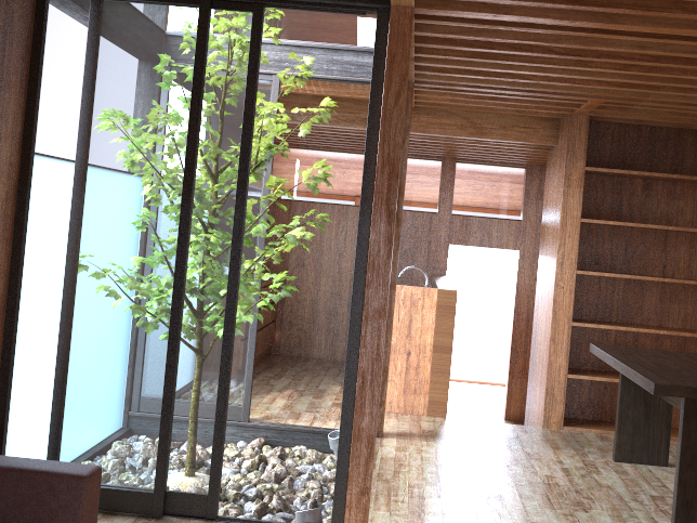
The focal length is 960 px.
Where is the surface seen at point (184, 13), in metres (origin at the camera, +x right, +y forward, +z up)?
(-0.72, 4.18, 1.09)

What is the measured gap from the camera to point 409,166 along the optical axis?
9.56 m

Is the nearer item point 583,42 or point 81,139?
point 81,139

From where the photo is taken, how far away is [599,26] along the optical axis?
410cm

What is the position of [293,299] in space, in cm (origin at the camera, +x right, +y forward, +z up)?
(-54, 962, -37)

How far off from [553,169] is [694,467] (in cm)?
329

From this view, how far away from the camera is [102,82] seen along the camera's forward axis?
421 centimetres

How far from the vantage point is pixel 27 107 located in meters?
4.22

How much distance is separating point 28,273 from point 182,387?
32.9 inches

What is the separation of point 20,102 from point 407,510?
2582mm

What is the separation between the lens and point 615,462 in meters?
6.06

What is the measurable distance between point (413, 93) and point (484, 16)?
2.52 metres

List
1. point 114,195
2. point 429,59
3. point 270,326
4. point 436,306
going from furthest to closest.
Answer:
point 270,326 > point 436,306 > point 429,59 > point 114,195

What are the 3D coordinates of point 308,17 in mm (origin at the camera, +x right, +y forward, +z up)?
(-259, 6216, 1594)

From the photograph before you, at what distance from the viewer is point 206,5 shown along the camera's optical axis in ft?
13.6

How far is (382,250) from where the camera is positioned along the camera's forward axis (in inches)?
162

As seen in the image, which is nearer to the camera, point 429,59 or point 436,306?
point 429,59

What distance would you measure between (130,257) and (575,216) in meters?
3.76

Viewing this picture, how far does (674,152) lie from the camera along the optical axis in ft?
23.8

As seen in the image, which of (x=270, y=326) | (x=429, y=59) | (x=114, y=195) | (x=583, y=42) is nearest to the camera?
(x=114, y=195)

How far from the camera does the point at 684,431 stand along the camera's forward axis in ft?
15.3

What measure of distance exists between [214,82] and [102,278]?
3.24ft

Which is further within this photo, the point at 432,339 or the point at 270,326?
the point at 270,326
